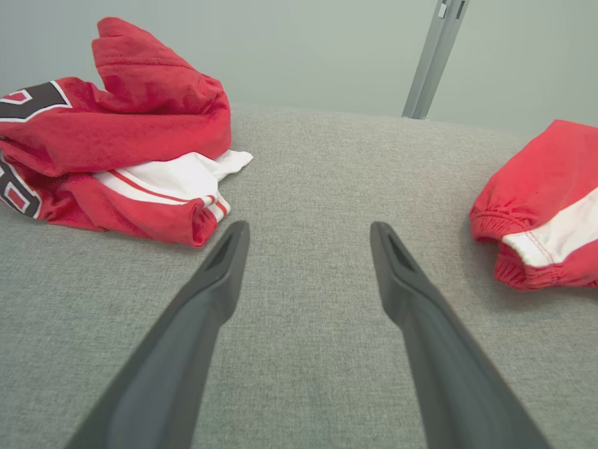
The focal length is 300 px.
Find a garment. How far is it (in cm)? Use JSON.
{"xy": [66, 135], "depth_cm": 18.6}
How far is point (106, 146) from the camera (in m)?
0.199
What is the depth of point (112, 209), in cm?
18.9
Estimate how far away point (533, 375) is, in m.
0.160
